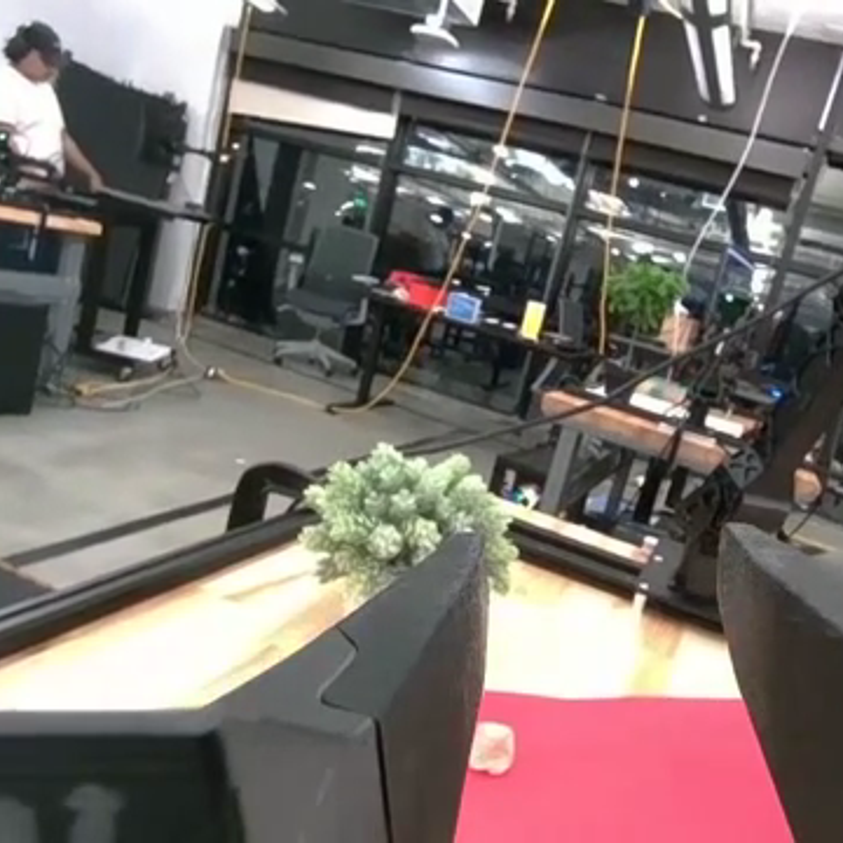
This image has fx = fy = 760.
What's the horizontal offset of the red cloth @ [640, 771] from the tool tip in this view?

right: 5.9 centimeters

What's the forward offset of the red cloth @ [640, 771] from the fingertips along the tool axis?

28.1 centimeters

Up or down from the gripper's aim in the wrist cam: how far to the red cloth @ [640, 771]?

down: 31.3 centimeters

